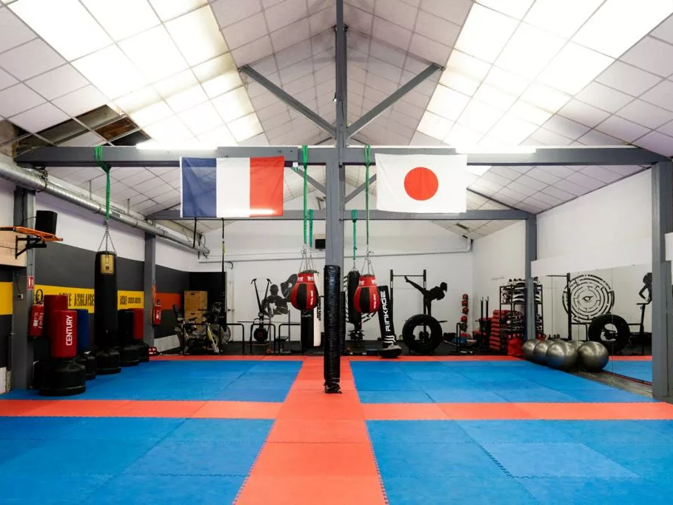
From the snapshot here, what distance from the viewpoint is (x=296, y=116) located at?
9605mm

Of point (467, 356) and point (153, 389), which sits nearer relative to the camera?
point (153, 389)

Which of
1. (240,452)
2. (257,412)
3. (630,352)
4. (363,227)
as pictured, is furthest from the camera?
(363,227)

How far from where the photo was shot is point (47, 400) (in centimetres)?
616

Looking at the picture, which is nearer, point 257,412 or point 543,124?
point 257,412

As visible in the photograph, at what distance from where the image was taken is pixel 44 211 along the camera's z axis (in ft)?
21.0

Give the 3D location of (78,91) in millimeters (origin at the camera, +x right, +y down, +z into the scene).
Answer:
(-3074, -1915, 5815)

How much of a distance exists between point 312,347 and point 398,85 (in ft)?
21.9

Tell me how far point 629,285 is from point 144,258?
392 inches

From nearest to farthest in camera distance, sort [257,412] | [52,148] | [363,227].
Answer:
[257,412] < [52,148] < [363,227]

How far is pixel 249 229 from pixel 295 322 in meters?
3.18

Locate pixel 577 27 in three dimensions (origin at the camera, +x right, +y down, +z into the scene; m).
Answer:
(2.48, -2.32, 5.13)

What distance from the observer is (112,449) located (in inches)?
164

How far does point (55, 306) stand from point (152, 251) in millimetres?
4999

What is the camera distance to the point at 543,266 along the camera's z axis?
1055 centimetres

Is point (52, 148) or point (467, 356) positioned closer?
point (52, 148)

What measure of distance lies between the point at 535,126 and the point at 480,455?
525cm

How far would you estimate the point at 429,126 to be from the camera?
30.2ft

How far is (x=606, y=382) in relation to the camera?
774 cm

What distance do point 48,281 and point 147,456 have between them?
195 inches

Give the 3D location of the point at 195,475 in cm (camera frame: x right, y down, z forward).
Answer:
(-103, 163, 358)

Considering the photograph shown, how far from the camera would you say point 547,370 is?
29.2ft

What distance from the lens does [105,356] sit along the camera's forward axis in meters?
8.24
